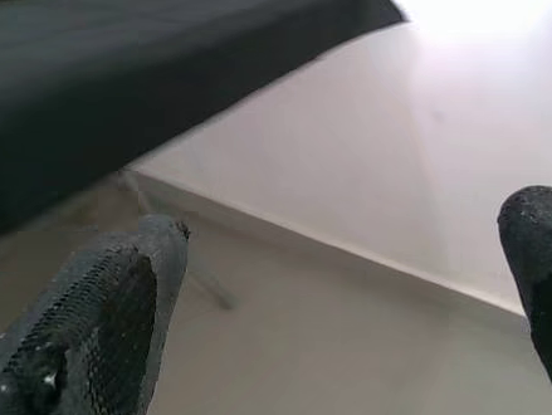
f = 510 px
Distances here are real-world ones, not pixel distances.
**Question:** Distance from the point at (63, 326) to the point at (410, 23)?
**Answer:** Around 84.9 cm

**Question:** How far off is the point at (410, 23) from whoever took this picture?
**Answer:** Around 81.2 cm

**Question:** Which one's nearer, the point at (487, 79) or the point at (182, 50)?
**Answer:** The point at (182, 50)

